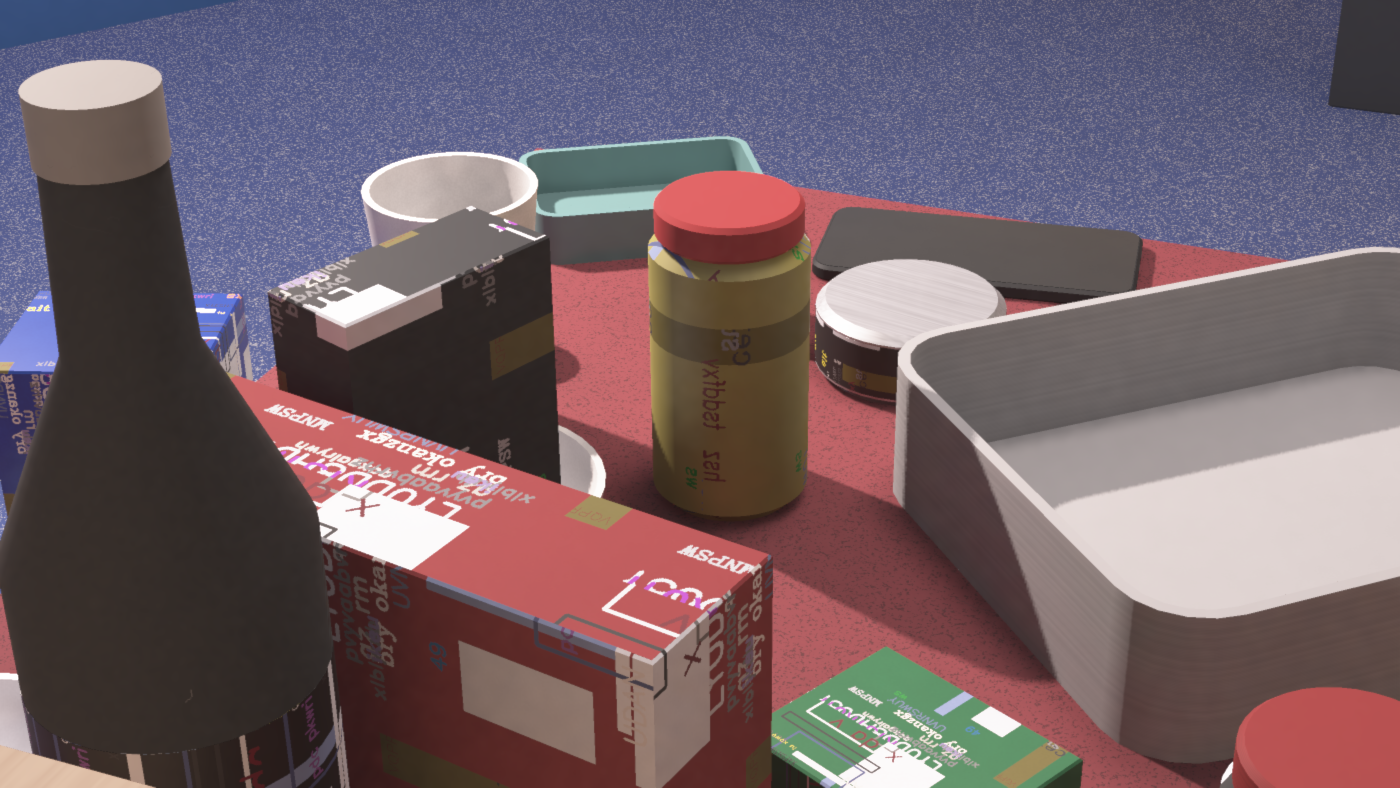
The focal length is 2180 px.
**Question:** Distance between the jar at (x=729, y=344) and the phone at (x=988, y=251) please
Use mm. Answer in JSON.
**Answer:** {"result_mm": 284}

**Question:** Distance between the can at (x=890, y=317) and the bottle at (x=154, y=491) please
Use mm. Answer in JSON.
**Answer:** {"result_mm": 513}

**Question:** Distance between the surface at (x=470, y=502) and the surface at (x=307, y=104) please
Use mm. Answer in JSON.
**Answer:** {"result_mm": 3090}

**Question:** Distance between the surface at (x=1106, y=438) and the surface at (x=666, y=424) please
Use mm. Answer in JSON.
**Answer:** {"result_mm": 196}

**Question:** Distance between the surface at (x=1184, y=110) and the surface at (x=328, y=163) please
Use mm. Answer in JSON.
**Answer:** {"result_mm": 1370}

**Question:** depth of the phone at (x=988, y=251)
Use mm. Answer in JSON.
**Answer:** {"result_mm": 1077}

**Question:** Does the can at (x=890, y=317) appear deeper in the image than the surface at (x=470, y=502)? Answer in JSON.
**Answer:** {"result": true}

